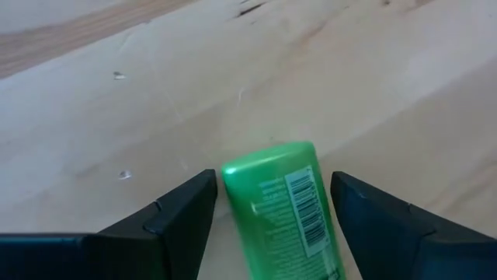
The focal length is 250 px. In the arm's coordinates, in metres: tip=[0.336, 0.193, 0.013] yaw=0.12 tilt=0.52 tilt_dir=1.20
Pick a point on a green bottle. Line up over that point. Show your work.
Green bottle: pixel (273, 181)
Spot straight below the gripper: (273, 185)
Error right in the picture ≈ -0.009 m
Error up in the picture ≈ 0.003 m
Picture right, in the arm's axes = (cos(yaw), sin(yaw)) = (cos(0.12), sin(0.12)) = (0.993, 0.120)
Picture up, in the arm's axes = (-sin(yaw), cos(yaw)) = (-0.120, 0.993)
Move = error right × picture right + error up × picture up = -0.009 × (0.993, 0.120) + 0.003 × (-0.120, 0.993) = (-0.009, 0.002) m
New position = tip + move = (0.336, 0.193) + (-0.009, 0.002) = (0.327, 0.195) m
Length of the move = √((-0.009)² + 0.002²) = 0.009 m
Lined up before the move (within 0.02 m)? 0.009 < 0.02, so yes
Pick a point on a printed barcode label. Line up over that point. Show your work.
Printed barcode label: pixel (300, 183)
Spot straight below the gripper: (273, 185)
Error right in the picture ≈ 0.001 m
Error up in the picture ≈ 0.003 m
Picture right, in the arm's axes = (cos(yaw), sin(yaw)) = (cos(0.12), sin(0.12)) = (0.993, 0.120)
Picture up, in the arm's axes = (-sin(yaw), cos(yaw)) = (-0.120, 0.993)
Move = error right × picture right + error up × picture up = 0.001 × (0.993, 0.120) + 0.003 × (-0.120, 0.993) = (0.001, 0.003) m
New position = tip + move = (0.336, 0.193) + (0.001, 0.003) = (0.337, 0.196) m
Length of the move = √(0.001² + 0.003²) = 0.003 m
Lined up before the move (within 0.02 m)? 0.003 < 0.02, so yes
